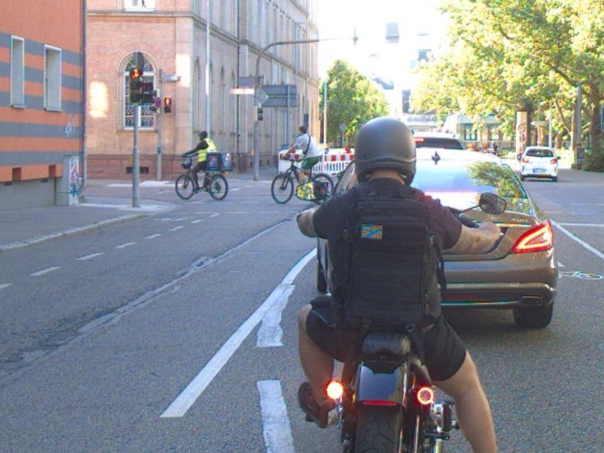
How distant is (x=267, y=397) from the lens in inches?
314

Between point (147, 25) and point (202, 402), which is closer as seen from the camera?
point (202, 402)

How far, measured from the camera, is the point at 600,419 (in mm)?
7103

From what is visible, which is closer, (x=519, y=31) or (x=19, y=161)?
(x=19, y=161)

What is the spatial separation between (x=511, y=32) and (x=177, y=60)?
2797cm

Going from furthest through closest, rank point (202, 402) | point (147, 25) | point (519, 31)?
1. point (519, 31)
2. point (147, 25)
3. point (202, 402)

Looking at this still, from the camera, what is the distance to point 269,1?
227ft

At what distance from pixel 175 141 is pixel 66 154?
18428mm

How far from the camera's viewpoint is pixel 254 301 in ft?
42.0

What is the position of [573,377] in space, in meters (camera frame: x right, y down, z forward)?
(1.79, 0.95, 8.41)

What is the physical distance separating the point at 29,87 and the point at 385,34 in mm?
25716

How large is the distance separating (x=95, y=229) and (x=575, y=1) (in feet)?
129

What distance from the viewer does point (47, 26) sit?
94.8 feet

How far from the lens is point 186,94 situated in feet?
160

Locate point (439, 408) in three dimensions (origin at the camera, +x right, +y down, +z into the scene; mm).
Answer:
(494, 622, 4622)

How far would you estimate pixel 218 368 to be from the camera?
29.6 feet

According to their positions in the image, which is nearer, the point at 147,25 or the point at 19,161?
the point at 19,161

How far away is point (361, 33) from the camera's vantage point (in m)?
52.0

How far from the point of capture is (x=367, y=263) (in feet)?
16.0

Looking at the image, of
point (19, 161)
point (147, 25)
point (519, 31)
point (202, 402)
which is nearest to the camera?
point (202, 402)

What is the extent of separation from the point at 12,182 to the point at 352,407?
77.4 feet

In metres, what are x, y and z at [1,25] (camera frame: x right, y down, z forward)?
(-5.89, -3.78, 25.92)

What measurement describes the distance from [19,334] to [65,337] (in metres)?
0.52
